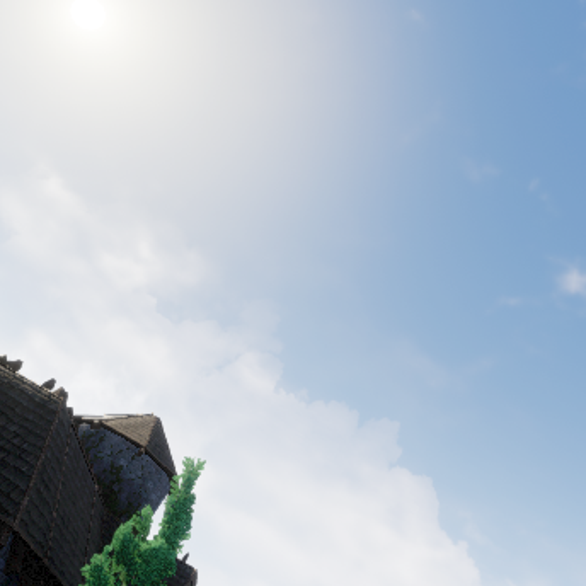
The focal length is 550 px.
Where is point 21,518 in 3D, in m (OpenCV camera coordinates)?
(-5.86, 4.79, 13.70)

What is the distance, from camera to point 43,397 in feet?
55.0

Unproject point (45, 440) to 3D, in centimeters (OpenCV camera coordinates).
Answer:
(-617, 354, 1547)

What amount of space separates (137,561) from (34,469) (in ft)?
12.0

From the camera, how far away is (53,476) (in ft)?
53.6

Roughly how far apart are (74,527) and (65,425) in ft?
13.7

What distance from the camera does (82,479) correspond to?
802 inches

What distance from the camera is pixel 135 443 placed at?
1064 inches

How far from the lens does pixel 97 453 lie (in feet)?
88.0

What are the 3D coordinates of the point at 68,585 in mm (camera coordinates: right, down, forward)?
(-6687, 8741, 19233)

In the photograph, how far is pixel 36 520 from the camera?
14.9 metres

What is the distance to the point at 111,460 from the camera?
87.7 ft

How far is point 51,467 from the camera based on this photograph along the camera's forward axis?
16209 millimetres

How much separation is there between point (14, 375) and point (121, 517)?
38.6 feet

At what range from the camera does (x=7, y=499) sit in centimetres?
1365
